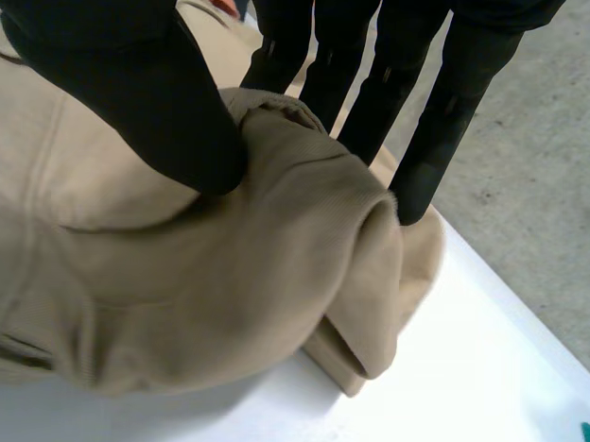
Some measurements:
**Question:** Estimate the distance between the camera and the spot at (500, 171). Round it. Tell me briefly.
**Answer:** Roughly 61 cm.

**Question:** Can you tell if the spot at (293, 424) is more than 10 cm away from the camera? Reply YES or NO.
**Answer:** YES.

**Question:** Of the spot at (401, 365) and the spot at (508, 385), which lies nearer to the camera? Tell me briefly.
**Answer:** The spot at (401, 365) is nearer.

**Question:** Length of the straight line joining the spot at (508, 385) and the spot at (258, 414)? Round it. Tell me briefly.
**Answer:** Estimated: 27 cm.

**Question:** Camera-to-spot at (465, 294) range? Round it. Tell me briefly.
**Answer:** Around 42 cm.

